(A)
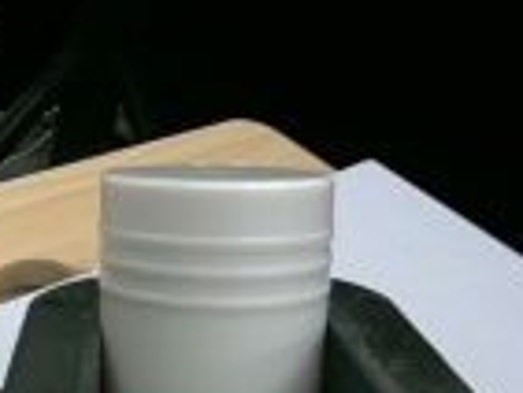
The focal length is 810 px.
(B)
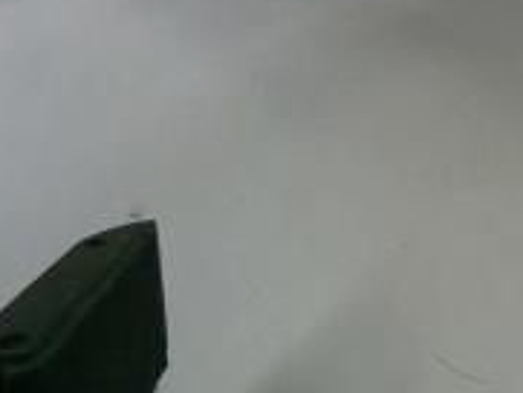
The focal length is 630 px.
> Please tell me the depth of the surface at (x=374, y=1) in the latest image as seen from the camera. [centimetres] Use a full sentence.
Seen from the camera, the surface at (x=374, y=1) in the latest image lies at a depth of 25.2 centimetres.
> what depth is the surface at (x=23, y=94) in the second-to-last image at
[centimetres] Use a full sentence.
From the lens, the surface at (x=23, y=94) in the second-to-last image is about 141.6 centimetres away.
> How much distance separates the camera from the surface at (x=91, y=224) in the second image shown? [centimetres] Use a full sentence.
From the look of it, the surface at (x=91, y=224) in the second image shown is 16.8 centimetres from the camera.
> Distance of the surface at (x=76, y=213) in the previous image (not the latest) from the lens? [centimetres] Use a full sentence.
The surface at (x=76, y=213) in the previous image (not the latest) appears at a camera distance of 43.2 centimetres.
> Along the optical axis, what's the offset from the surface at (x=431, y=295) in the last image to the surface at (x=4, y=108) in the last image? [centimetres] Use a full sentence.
The depth offset of the surface at (x=4, y=108) in the last image relative to the surface at (x=431, y=295) in the last image is 2.5 centimetres.
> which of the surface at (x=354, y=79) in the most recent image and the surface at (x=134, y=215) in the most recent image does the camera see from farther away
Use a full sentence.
Out of the surface at (x=354, y=79) in the most recent image and the surface at (x=134, y=215) in the most recent image, the one further from the camera is the surface at (x=354, y=79) in the most recent image.
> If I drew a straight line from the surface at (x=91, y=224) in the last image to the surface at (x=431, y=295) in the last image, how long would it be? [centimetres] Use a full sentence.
The Euclidean distance from the surface at (x=91, y=224) in the last image to the surface at (x=431, y=295) in the last image measures 9.1 centimetres.
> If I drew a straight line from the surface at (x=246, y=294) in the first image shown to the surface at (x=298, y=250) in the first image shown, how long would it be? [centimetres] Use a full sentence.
The 3D distance between the surface at (x=246, y=294) in the first image shown and the surface at (x=298, y=250) in the first image shown comes to 0.7 centimetres.
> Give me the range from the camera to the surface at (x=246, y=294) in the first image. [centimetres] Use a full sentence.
The z-distance from the camera to the surface at (x=246, y=294) in the first image is 7.6 centimetres.
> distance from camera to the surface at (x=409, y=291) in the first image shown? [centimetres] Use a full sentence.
The image puts the surface at (x=409, y=291) in the first image shown at a depth of 42.6 centimetres.
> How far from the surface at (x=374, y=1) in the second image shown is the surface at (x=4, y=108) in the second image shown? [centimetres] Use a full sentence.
Measured in 3D, the distance from the surface at (x=4, y=108) in the second image shown to the surface at (x=374, y=1) in the second image shown is 14.4 centimetres.
